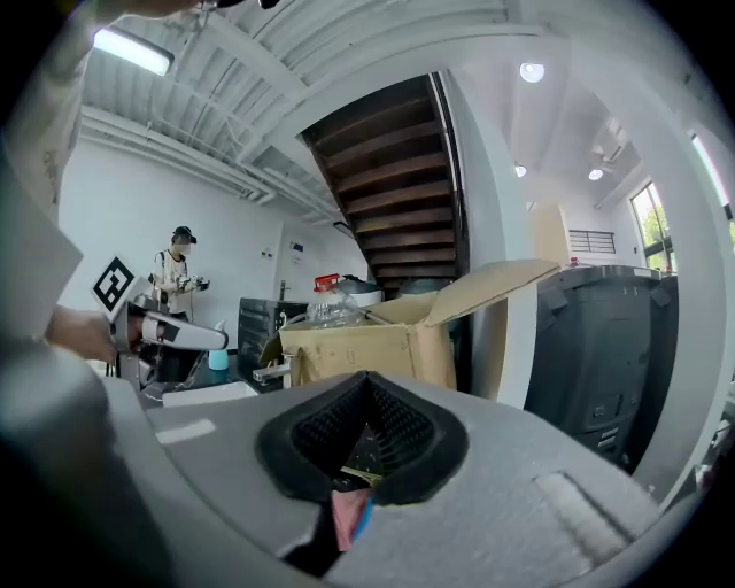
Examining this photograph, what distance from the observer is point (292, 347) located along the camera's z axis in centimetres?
51.1

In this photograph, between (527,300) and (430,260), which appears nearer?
(527,300)

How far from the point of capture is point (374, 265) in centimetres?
248.3

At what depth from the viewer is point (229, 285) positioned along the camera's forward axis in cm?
190.4

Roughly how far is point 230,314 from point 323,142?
226.9 centimetres

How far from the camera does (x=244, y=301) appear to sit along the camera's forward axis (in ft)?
3.405

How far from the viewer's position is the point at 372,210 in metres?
1.809

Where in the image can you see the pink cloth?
(343, 518)

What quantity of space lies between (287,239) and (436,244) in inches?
89.93

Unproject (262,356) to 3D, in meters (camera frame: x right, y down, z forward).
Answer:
(-0.451, 0.281, 0.647)

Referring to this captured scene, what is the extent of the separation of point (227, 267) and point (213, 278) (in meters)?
0.245

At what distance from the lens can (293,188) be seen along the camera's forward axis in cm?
197.2

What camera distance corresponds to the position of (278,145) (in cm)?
127.1

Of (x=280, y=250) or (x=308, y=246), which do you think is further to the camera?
(x=308, y=246)

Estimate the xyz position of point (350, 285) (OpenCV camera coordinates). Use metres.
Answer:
(-0.159, -0.047, 1.561)

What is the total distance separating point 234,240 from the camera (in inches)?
76.67

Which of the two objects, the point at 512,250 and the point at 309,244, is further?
the point at 309,244

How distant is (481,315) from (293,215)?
301.0cm
